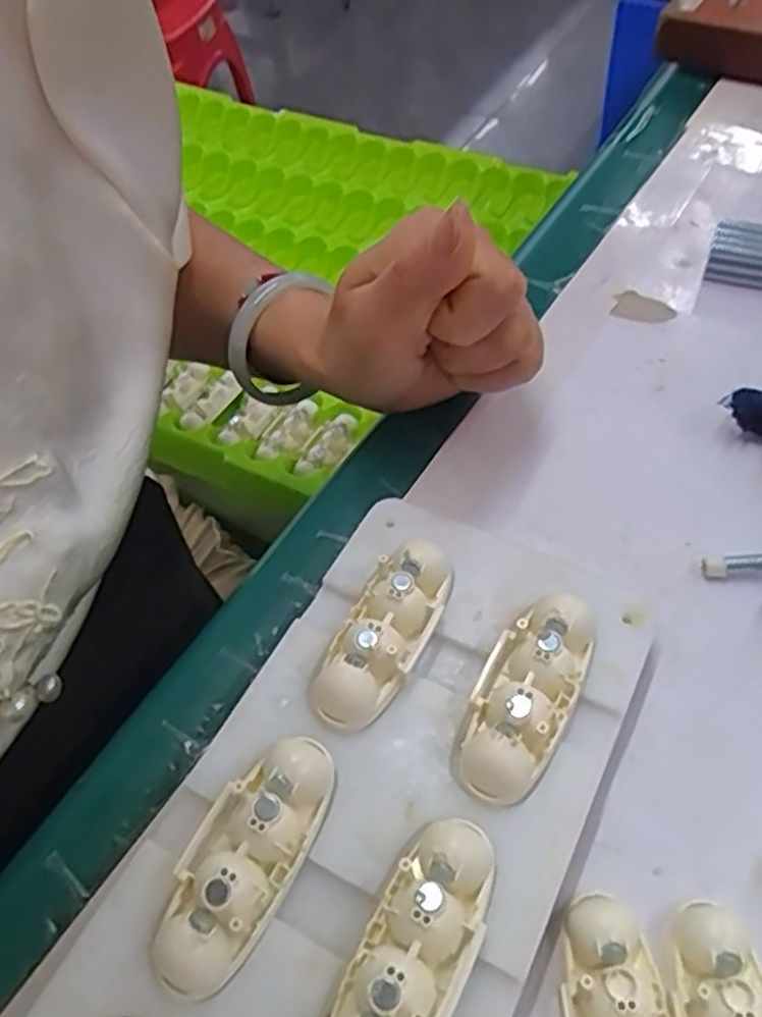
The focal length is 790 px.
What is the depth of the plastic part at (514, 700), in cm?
22.1
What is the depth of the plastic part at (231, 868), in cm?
19.7
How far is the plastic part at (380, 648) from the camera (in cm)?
23.4
